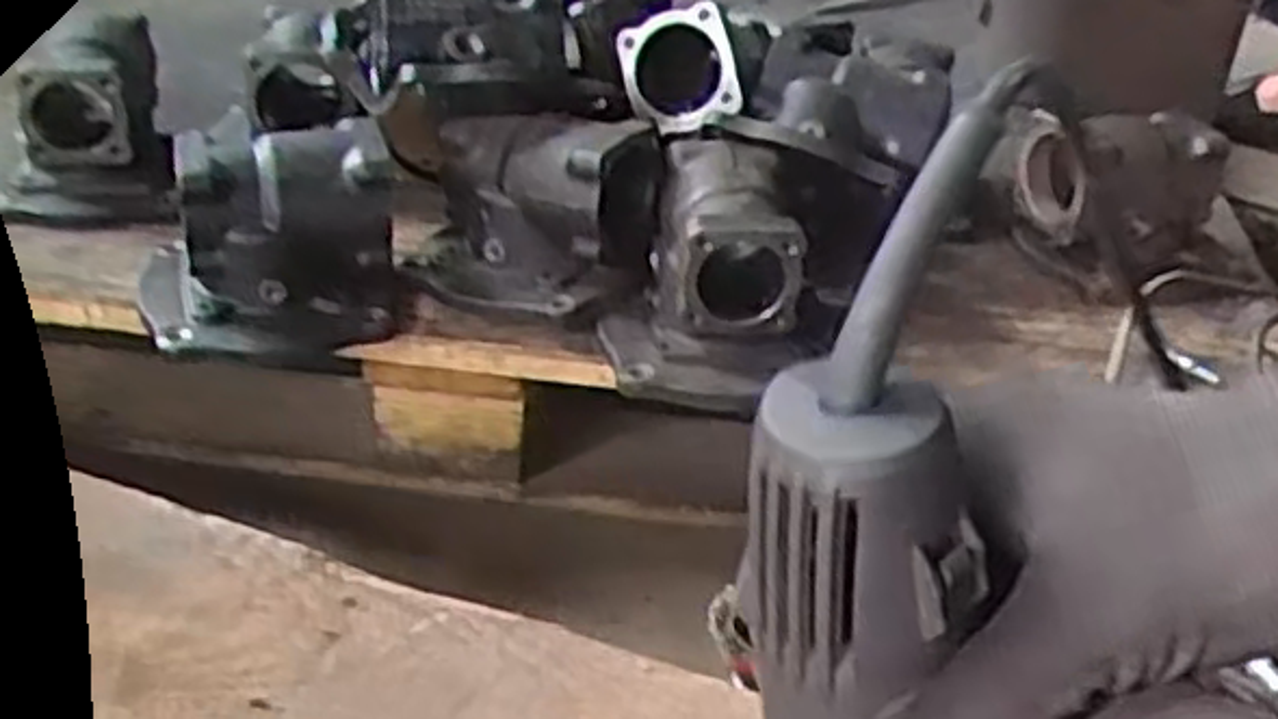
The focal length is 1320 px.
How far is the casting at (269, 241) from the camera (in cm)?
80.5
